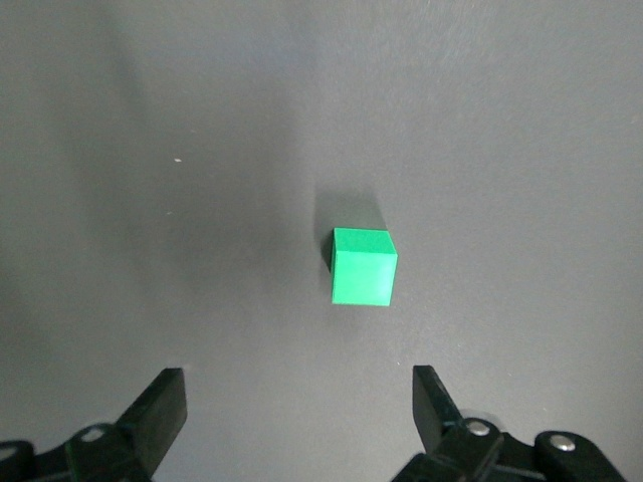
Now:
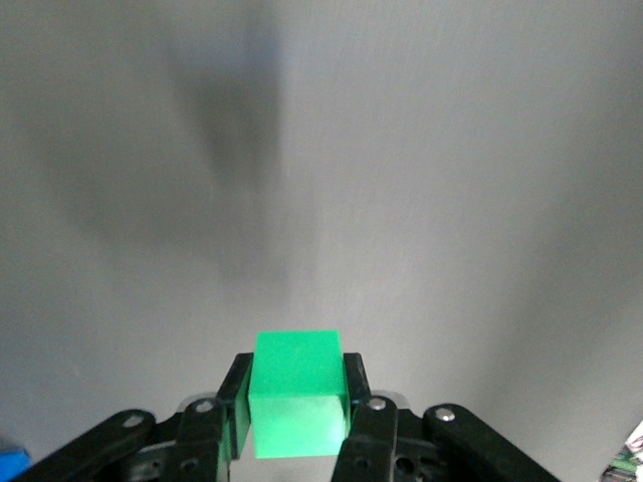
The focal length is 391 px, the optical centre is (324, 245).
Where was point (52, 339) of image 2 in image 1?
[258, 466]
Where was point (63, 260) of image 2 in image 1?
[283, 411]
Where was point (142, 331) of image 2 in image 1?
[327, 459]
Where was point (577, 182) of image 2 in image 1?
out of view
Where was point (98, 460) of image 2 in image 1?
on the gripper
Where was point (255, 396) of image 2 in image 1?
moved
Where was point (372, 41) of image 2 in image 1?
[532, 267]
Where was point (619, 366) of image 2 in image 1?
out of view
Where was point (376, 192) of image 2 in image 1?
[526, 358]
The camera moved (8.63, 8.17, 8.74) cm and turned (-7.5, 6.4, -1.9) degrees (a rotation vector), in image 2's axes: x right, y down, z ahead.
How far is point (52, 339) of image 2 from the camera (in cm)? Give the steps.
Match in image 1: (258, 466)
Lens distortion: small
Without the rotation = (258, 466) rotated by (7.5, -6.4, 1.9) degrees = (211, 404)
Shift in x = 211 - 52 = 159 px
Pixels from centre = 211 - 324 = -113 px
Depth = (focal length · move right - pixels from centre · move ahead) / shift = (391 · 8.63 - (-113) · 8.74) / 159 = (3374.33 - (-987.62)) / 159 = 4361.95 / 159 = 27.4 cm
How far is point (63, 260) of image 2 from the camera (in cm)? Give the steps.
Match in image 1: (283, 411)
Lens distortion: small
Without the rotation = (283, 411) rotated by (7.5, -6.4, 1.9) degrees = (236, 354)
Shift in x = 236 - 63 = 173 px
Pixels from centre = 236 - 324 = -88 px
Depth = (focal length · move right - pixels from centre · move ahead) / shift = (391 · 8.63 - (-88) · 8.74) / 173 = (3374.33 - (-769.12)) / 173 = 4143.45 / 173 = 24.0 cm
